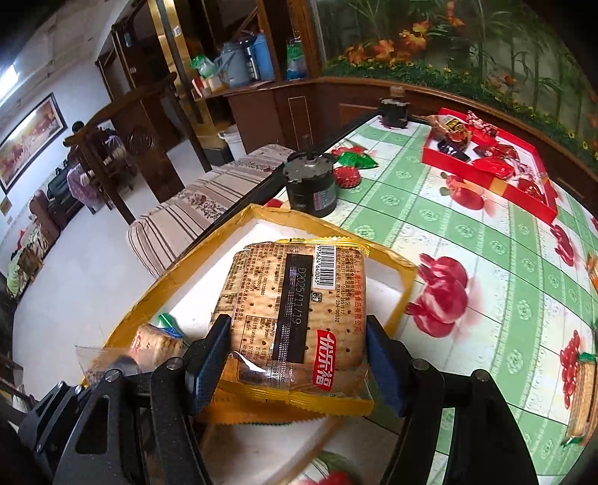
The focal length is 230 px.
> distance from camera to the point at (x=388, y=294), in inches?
approximately 7.3 inches
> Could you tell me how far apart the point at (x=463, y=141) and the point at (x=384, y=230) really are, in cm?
approximately 27.6 centimeters
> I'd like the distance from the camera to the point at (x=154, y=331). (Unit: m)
approximately 0.147 meters
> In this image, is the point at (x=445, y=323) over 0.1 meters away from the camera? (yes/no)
yes
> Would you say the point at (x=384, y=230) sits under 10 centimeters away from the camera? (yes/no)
no
